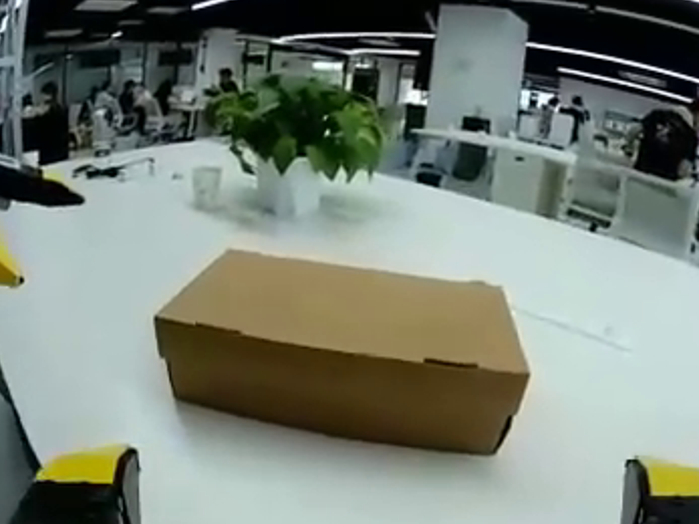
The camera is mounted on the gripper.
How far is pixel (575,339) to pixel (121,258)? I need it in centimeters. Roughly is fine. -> Somewhere around 69 centimeters.
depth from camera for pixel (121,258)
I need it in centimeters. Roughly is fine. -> The camera is 62 centimeters from pixel (121,258).
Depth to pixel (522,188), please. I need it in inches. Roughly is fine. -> About 123 inches.
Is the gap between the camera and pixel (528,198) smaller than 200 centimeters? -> No
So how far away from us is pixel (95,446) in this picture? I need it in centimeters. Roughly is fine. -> 28 centimeters or so.
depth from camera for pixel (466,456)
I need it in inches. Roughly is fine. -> About 13 inches from the camera.
